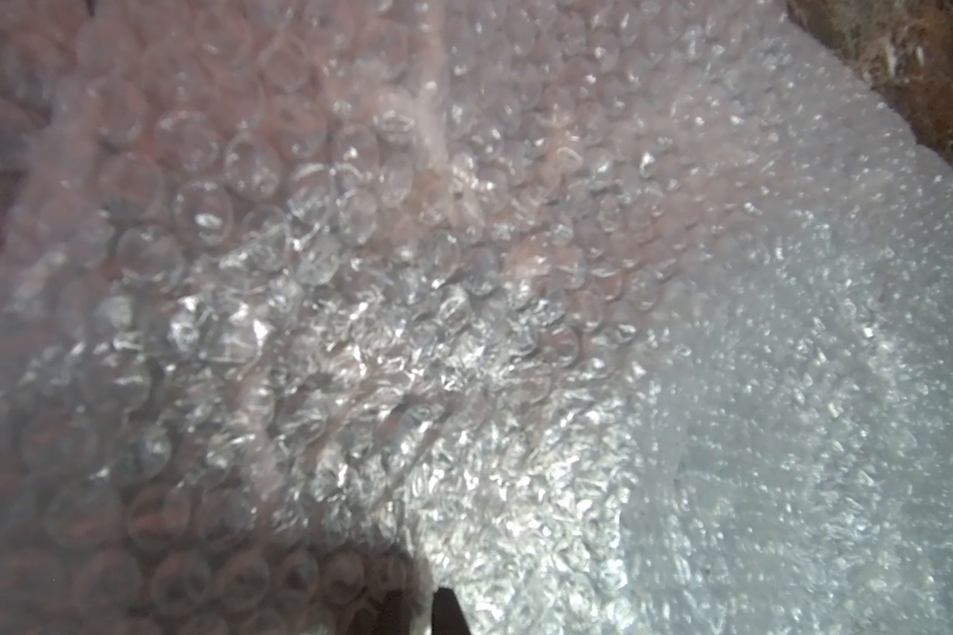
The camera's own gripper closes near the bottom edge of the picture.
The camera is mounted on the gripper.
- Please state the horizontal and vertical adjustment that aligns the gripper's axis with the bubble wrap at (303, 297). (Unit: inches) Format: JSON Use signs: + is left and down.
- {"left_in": 0.9, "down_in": -2.3}
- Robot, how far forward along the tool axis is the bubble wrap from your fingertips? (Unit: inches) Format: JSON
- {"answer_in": 0.9}
